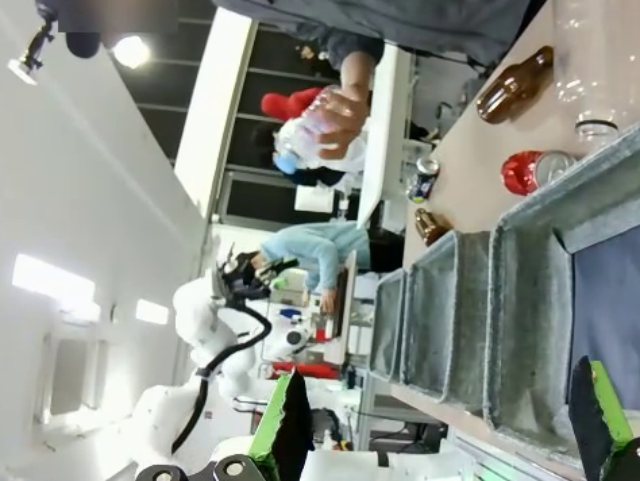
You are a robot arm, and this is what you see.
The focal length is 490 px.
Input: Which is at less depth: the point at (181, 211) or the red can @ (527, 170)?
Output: the red can @ (527, 170)
